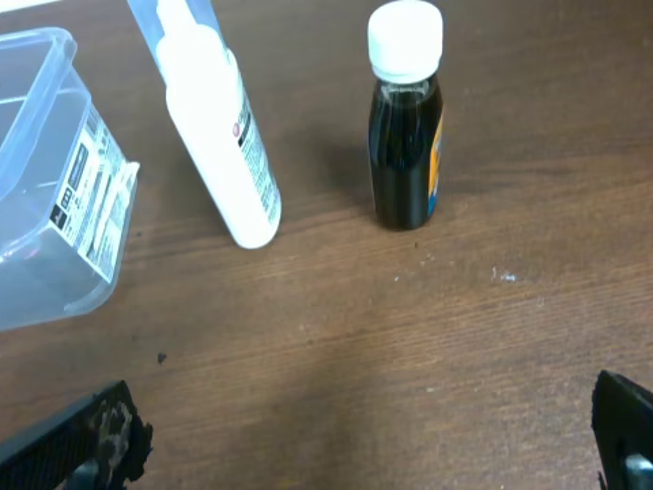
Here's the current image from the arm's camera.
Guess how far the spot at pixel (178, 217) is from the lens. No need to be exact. 0.28 m
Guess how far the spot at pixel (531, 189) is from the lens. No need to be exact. 0.25 m
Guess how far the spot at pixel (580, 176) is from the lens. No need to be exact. 0.25 m
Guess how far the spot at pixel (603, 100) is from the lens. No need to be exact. 0.29 m
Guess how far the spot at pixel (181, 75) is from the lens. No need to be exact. 0.18 m
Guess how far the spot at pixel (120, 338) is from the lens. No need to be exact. 0.24 m
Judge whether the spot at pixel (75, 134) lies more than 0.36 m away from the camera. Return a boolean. False
